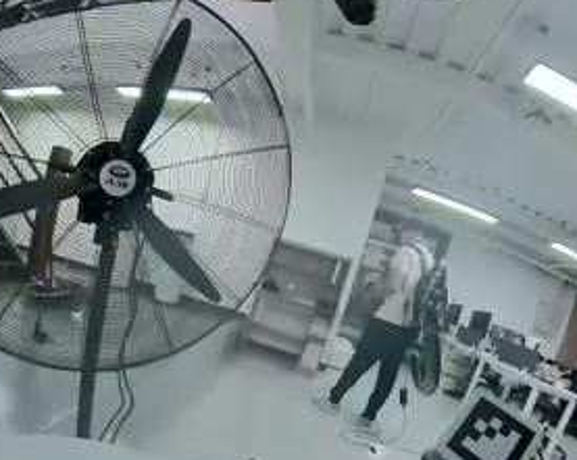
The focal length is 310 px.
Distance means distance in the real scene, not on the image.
As the crow flies, the spot at pixel column 521, row 75 to the spot at pixel column 130, row 454 is 317.2 cm.
The estimated depth of the spot at pixel column 59, row 188 from the camera is 50.3 cm.
Along the camera's viewing axis, the spot at pixel column 303, row 207 is 333.1 cm out.
The estimated depth of the spot at pixel column 521, row 75 from the camera is 218.6 cm.
Looking through the camera, the spot at pixel column 219, row 267 is about 71.6 cm away.
The distance between the camera and the spot at pixel column 357, row 148 comes out to 351.2 cm.
Of the spot at pixel column 205, row 44 and the spot at pixel column 130, row 454, the more remote from the camera is the spot at pixel column 205, row 44.
Between the spot at pixel column 59, row 188 and the spot at pixel column 219, row 267, the distance is 37.4 cm.
